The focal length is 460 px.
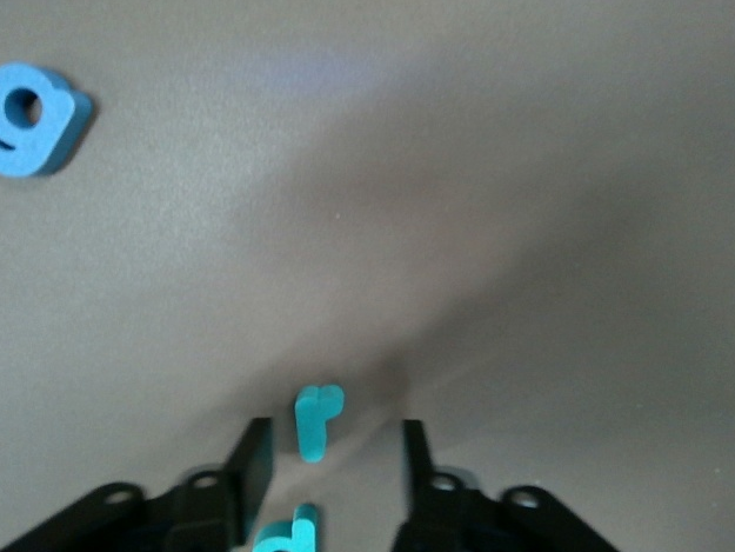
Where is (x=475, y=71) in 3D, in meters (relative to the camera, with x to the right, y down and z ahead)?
(0.033, -0.062, 0.138)

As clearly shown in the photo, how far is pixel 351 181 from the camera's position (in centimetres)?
14.5

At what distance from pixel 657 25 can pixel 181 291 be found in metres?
0.17

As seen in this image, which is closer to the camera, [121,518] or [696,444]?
[121,518]

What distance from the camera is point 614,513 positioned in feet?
0.57

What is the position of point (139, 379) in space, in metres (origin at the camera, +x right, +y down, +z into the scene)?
(-0.080, 0.036, 0.159)

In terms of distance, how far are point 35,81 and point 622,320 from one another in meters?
0.20

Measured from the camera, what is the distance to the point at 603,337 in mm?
157

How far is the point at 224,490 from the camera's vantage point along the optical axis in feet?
0.37

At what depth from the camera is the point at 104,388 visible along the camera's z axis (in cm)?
16.0

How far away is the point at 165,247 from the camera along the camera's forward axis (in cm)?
14.9

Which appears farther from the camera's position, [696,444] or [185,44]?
[696,444]

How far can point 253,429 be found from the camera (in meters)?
0.15

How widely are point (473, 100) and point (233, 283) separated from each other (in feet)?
0.32

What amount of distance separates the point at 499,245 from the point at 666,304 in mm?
63

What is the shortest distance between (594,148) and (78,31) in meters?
0.16

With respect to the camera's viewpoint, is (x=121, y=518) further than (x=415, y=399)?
No

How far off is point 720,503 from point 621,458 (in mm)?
45

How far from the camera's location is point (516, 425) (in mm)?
165

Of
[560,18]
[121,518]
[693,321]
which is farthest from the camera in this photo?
[693,321]

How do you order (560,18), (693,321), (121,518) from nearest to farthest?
(121,518)
(560,18)
(693,321)

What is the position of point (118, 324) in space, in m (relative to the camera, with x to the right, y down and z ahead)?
(-0.085, 0.016, 0.155)

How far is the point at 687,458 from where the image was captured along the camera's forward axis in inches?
6.64
